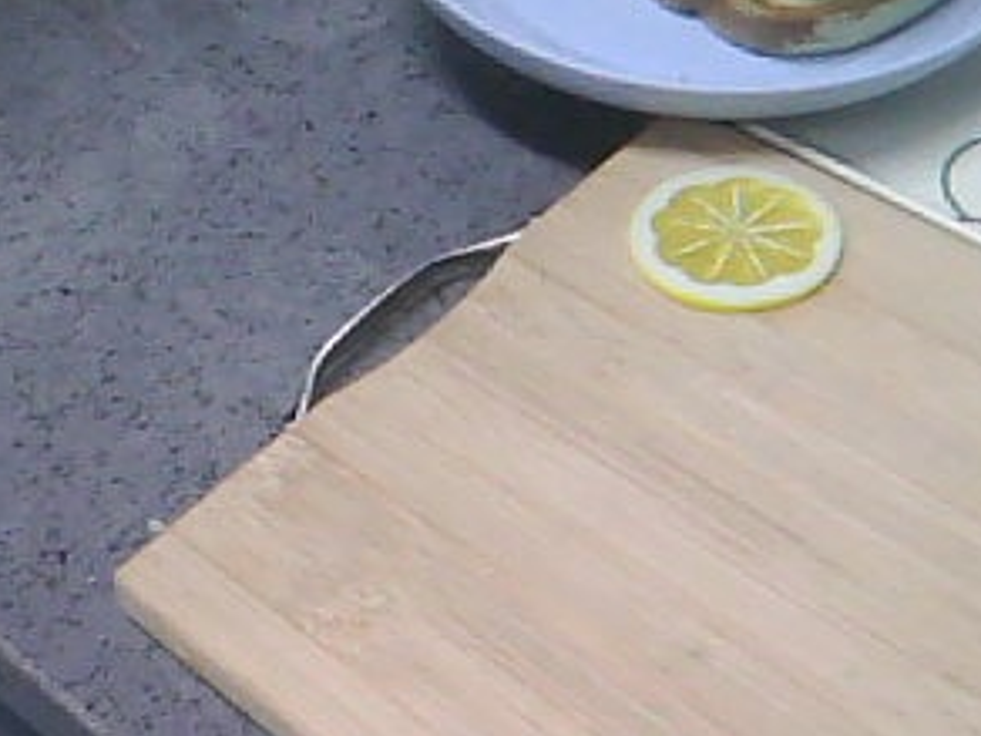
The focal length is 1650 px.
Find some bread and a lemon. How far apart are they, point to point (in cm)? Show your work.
Bread: pixel (764, 8), depth ≈ 50.4 cm
Lemon: pixel (727, 236), depth ≈ 46.7 cm
Gap across the image ≈ 7.8 cm
Depth gap = 50.4 − 46.7 = 3.7 cm
Straight-line distance = √(gap across the image² + depth gap²) = √(7.8² + 3.7²) = 8.6 cm
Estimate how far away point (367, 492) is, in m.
0.43
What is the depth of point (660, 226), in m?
0.47
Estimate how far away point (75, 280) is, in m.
0.51
